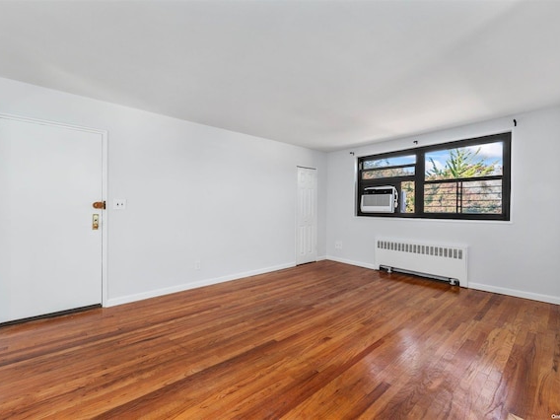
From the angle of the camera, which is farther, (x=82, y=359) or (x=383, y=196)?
(x=383, y=196)

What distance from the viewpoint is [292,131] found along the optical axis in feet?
14.3

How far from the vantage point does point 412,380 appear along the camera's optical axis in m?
1.88

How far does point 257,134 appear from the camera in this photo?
457 cm

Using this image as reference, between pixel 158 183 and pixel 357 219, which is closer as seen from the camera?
pixel 158 183

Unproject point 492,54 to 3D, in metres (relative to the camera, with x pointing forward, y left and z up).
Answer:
(2.19, -1.69, 1.24)

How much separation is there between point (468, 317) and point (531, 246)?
1.54 metres

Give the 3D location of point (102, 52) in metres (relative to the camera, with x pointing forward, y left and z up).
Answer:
(2.10, 1.43, 1.26)

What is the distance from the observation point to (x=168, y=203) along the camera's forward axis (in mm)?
3644

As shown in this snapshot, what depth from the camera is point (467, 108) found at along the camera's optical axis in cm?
340

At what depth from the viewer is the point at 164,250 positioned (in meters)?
3.60

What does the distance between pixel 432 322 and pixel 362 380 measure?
138 cm

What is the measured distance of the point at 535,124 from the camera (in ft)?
11.7

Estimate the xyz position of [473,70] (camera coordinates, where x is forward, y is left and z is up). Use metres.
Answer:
(2.44, -1.71, 1.24)

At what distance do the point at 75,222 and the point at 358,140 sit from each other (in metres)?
4.46

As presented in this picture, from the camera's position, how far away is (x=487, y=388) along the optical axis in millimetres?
1815

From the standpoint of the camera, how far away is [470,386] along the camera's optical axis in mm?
1827

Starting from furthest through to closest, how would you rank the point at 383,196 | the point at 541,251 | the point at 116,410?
the point at 383,196, the point at 541,251, the point at 116,410

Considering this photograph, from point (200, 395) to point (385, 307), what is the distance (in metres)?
2.34

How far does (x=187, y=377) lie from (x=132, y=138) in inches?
111

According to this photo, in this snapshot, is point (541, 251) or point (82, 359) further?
point (541, 251)

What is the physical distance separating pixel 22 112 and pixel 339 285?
4.37m

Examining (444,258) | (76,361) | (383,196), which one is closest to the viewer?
(76,361)
